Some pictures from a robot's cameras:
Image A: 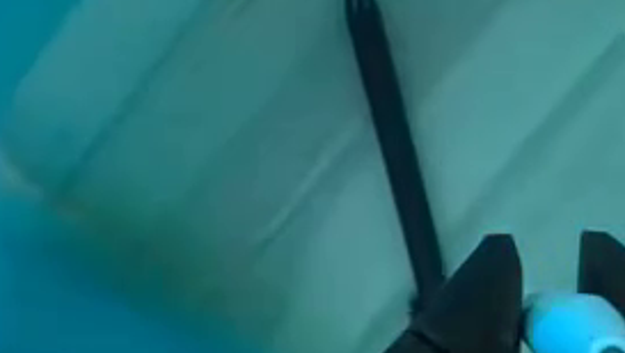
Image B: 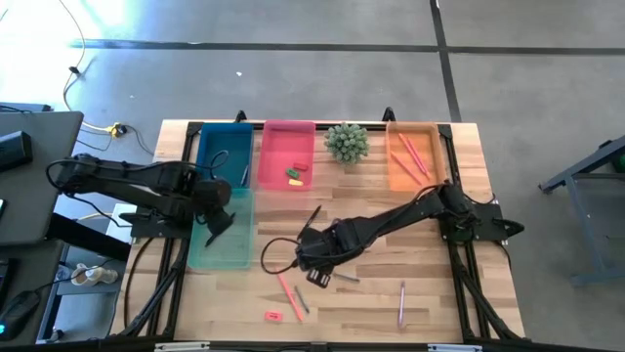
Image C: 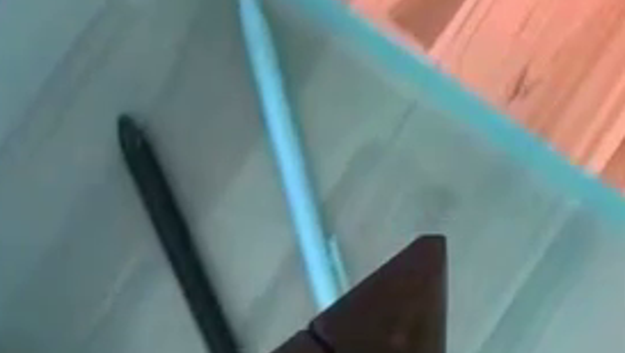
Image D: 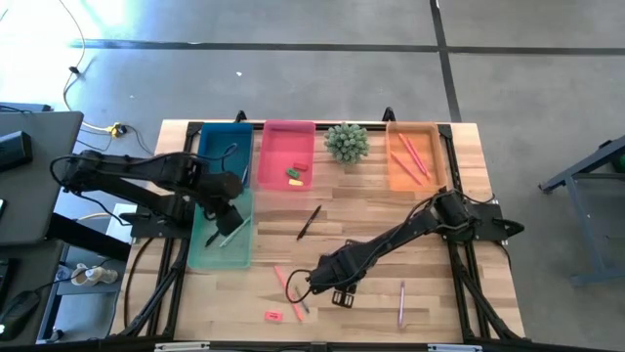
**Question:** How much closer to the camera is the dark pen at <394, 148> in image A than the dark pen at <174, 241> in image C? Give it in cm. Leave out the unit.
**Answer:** 5.4

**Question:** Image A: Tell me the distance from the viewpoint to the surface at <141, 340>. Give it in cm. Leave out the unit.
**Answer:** 22.4

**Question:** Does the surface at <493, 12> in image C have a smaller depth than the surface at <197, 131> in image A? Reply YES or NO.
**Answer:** NO.

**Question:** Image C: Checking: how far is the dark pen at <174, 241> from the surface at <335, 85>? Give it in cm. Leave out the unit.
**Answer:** 7.8

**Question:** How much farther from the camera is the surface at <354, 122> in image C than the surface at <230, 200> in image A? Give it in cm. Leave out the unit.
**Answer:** 4.2

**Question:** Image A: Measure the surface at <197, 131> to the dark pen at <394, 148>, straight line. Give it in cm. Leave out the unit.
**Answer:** 5.8

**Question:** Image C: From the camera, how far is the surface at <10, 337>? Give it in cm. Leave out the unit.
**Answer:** 28.7

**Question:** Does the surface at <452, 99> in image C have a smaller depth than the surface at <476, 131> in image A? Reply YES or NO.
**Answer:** NO.

